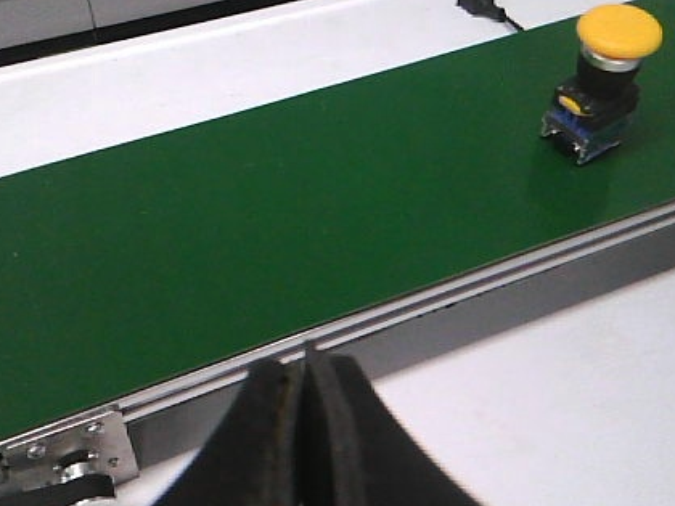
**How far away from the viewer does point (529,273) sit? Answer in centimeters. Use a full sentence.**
From where the picture was taken, point (529,273) is about 39.6 cm away.

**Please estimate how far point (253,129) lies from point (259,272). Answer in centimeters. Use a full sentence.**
The 3D distance between point (253,129) and point (259,272) comes to 9.9 cm.

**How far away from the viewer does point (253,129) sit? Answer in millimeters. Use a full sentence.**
The camera sees point (253,129) at a depth of 433 mm.

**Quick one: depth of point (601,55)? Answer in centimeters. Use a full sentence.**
Along the camera's viewing axis, point (601,55) is 36.3 cm out.

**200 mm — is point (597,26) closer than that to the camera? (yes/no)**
no

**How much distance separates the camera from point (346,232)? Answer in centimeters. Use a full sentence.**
Point (346,232) sits 38.9 cm from the camera.

